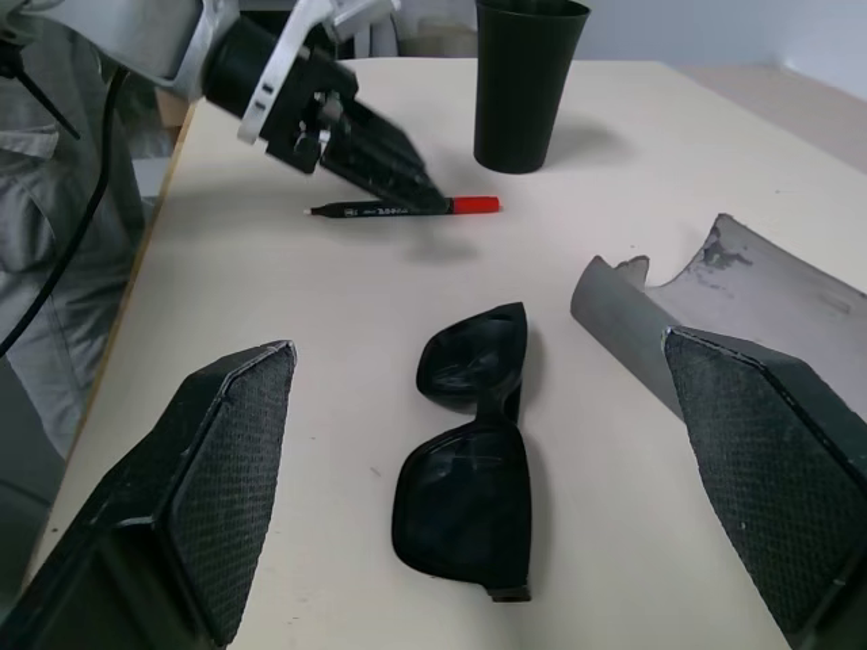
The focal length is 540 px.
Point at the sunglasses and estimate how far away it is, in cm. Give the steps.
Location: (466, 452)
Opposite edges: (411, 452), (524, 452)
Size in pixels = 524 − 411 = 113 px
Actual size ≈ 4.4 cm
Distance from the camera = focal length × actual size ÷ size in pixels = 540 × 4.4 ÷ 113 = 21.0 cm
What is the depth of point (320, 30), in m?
0.28
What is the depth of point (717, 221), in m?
0.31
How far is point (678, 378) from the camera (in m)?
0.10
